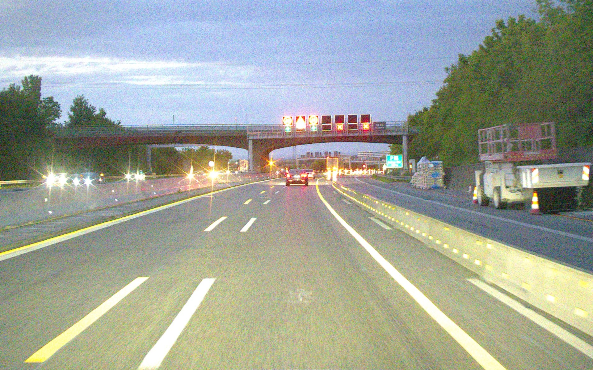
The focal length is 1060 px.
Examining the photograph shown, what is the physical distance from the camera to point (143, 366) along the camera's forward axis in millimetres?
8085

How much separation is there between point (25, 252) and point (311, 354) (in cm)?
1086

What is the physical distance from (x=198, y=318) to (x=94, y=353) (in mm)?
2055

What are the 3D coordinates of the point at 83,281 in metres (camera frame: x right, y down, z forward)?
(-2.78, 1.31, 13.93)

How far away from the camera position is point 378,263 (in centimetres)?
1667

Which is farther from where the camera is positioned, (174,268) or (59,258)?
(59,258)

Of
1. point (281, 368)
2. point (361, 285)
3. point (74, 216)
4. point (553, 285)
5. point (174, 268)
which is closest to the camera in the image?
point (281, 368)

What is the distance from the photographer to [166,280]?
46.7 feet

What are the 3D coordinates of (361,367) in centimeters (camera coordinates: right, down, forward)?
(51, 141, 804)

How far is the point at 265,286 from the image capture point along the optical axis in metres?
13.5

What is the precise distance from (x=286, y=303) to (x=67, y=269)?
195 inches

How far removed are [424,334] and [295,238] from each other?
12652mm

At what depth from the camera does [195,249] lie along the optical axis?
19.2 meters

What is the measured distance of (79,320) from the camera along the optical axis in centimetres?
1058

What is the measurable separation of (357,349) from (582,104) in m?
34.0

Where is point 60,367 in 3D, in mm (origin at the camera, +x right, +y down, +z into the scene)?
(-1775, 1408, 8036)

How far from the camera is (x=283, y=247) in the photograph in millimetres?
19972

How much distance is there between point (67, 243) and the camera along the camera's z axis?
20600 millimetres

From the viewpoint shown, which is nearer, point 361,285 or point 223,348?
point 223,348

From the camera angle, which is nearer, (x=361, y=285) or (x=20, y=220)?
(x=361, y=285)

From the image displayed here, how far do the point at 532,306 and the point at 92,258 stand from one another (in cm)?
826

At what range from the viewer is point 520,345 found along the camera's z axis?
29.8 ft

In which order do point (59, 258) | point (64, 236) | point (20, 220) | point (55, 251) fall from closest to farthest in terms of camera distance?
point (59, 258), point (55, 251), point (64, 236), point (20, 220)
